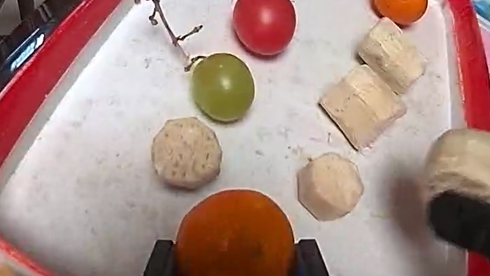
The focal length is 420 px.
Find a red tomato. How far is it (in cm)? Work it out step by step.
Location: (263, 15)
Edge pixels: (233, 21), (295, 21)
Apparent size = 295 − 233 = 62 px
Real size ≈ 2.9 cm
Depth = focal length × real size / apparent size = 420 × 2.9 / 62 = 19.6 cm
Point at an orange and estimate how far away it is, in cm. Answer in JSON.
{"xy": [399, 0], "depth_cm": 23.0}
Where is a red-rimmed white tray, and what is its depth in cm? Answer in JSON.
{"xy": [56, 180], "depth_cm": 14.6}
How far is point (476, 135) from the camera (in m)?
0.134
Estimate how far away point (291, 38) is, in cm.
19.5
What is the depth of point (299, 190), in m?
0.164
